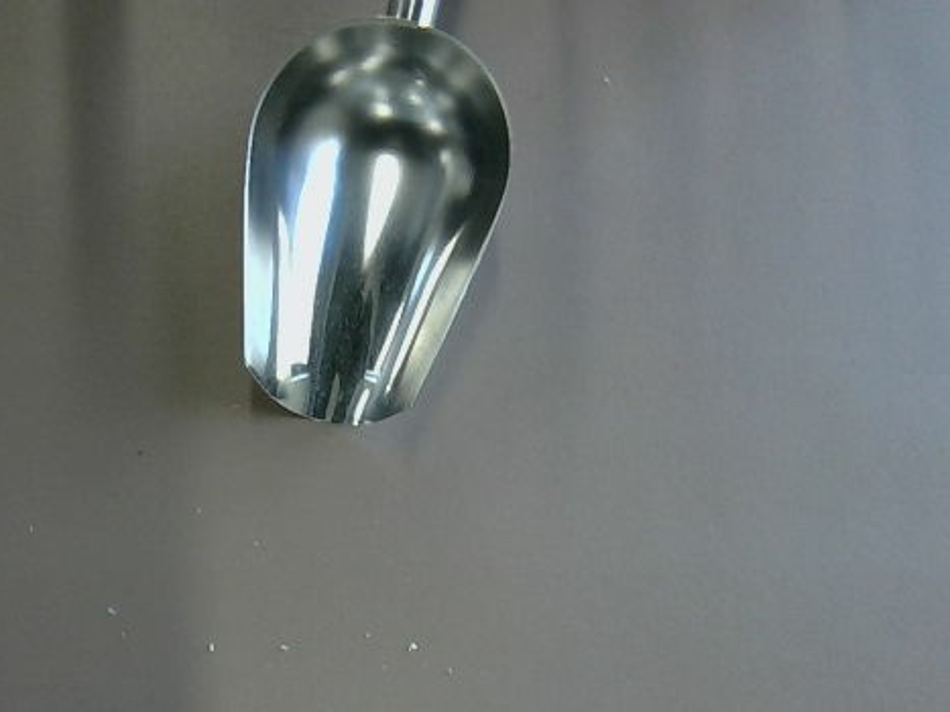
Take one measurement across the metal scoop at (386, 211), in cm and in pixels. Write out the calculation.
Real span: about 9.2 cm
Edge pixels: (248, 204), (495, 217)
Span in pixels = sqrt((495 - 248)^2 + (217 - 204)^2) = 247 px
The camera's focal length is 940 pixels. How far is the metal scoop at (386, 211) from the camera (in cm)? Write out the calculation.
Distance = focal length * real span / span in pixels = 940 * 9.2 / 247 = 35.0 cm
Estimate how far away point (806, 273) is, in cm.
38.5
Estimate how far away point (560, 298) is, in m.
0.384
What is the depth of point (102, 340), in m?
0.380
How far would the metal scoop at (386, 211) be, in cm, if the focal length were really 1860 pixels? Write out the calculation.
Distance = focal length * real span / span in pixels = 1860 * 9.2 / 247 = 69.3 cm
